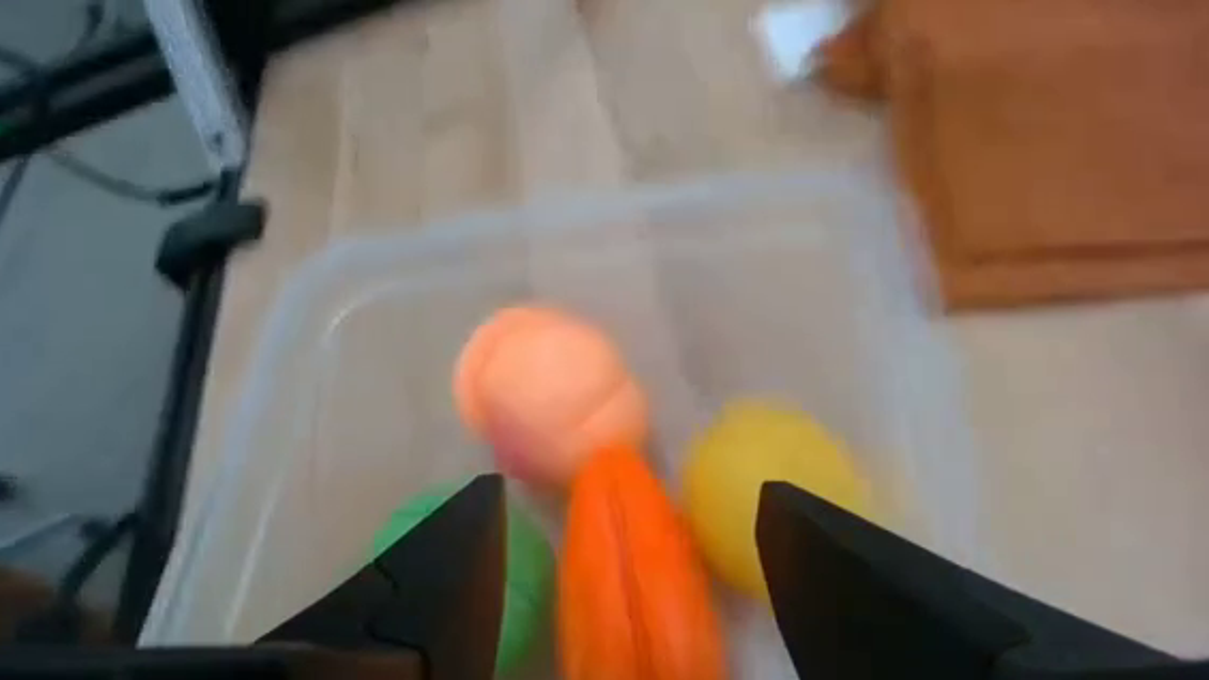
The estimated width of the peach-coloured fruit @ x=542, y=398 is 5 cm.
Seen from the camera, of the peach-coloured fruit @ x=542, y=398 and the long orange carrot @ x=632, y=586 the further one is the peach-coloured fruit.
